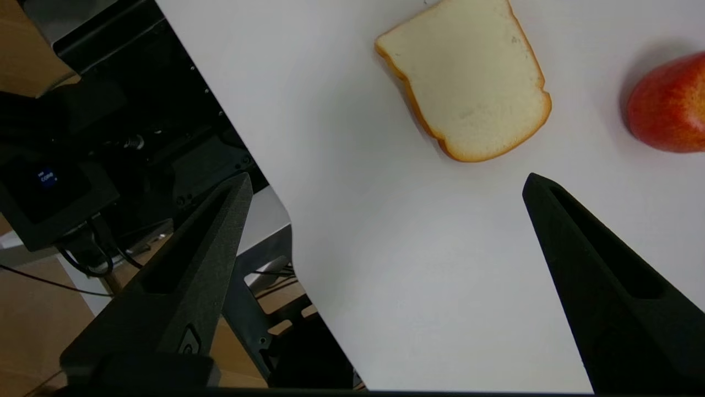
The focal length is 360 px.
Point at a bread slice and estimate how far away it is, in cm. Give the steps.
Position in the image: (456, 51)
Endpoints: (413, 110), (529, 45)
Apparent span = √((529 − 413)² + (110 − 45)²) = 133 px
Real span ≈ 10.8 cm
Distance = focal length × real span / apparent span = 360 × 10.8 / 133 = 29.2 cm
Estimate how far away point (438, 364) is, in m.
0.33
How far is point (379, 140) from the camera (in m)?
0.31
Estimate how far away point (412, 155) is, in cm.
31.4
